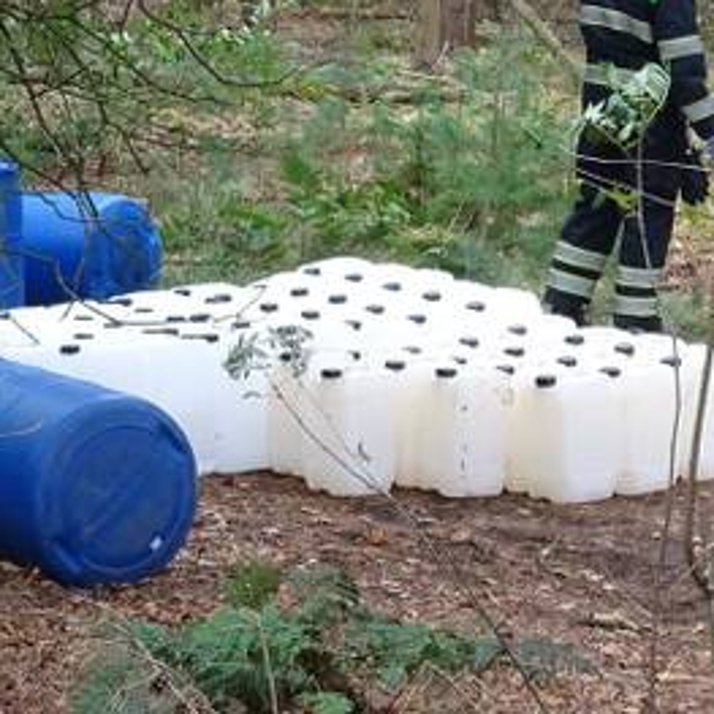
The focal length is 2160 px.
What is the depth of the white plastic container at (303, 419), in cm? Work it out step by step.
Edges: (304, 371), (311, 487)
Actual size: about 37.8 cm
Apparent size = sqrt((311 - 304)^2 + (487 - 371)^2) = 116 px
Distance = focal length * actual size / apparent size = 2160 * 37.8 / 116 = 703.9 cm
